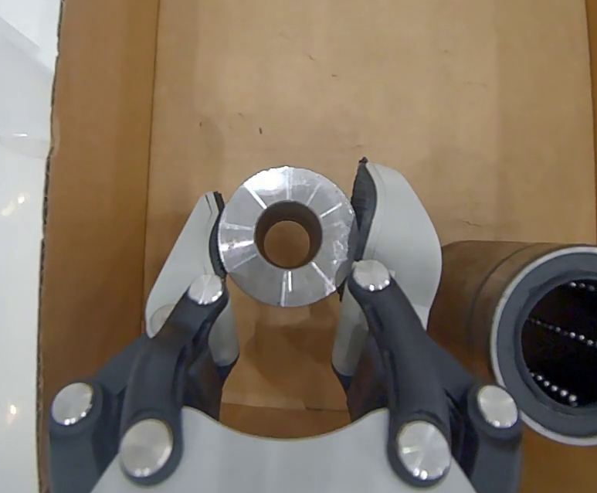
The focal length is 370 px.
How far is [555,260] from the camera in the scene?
9.5cm

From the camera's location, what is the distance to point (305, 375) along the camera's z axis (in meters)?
0.17

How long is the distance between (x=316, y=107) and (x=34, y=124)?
13.5 cm

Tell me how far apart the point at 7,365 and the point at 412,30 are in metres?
0.25

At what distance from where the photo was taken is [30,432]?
18.1cm

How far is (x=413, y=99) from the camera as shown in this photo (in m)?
0.16

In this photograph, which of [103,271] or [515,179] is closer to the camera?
[103,271]

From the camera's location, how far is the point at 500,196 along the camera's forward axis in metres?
0.16

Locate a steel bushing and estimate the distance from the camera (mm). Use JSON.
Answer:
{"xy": [314, 273], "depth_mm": 106}

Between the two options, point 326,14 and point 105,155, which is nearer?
point 105,155

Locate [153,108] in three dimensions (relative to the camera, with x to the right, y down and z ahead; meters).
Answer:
(-0.068, -0.063, 0.163)

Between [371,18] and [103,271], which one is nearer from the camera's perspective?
[103,271]

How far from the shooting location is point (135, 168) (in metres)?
0.15

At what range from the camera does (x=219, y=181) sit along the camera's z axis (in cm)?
16.5

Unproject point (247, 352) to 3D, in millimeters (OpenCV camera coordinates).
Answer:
(-23, 46, 170)

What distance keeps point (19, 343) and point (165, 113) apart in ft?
0.42

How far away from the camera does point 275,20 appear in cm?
15.8

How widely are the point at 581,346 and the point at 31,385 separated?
0.738 ft

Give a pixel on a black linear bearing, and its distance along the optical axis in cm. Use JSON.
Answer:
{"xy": [465, 285], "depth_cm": 11.6}
